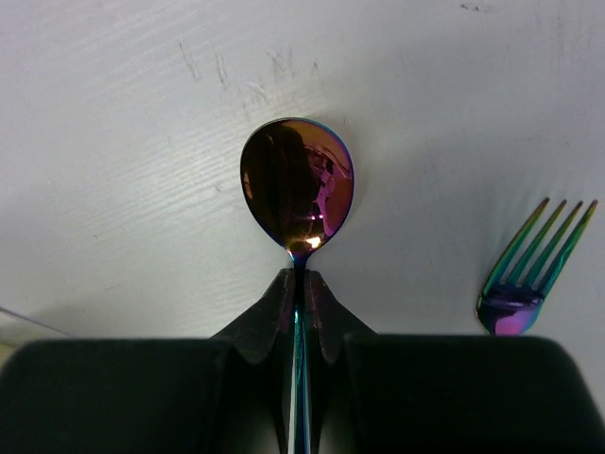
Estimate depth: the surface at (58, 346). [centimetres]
approx. 3.4 centimetres
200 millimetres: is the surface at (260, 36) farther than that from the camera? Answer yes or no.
no
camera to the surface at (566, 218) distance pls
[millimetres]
approx. 133 millimetres
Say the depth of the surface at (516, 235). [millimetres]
approx. 136 millimetres
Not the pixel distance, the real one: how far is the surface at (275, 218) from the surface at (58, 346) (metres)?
approx. 0.096 metres
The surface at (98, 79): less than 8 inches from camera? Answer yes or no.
yes
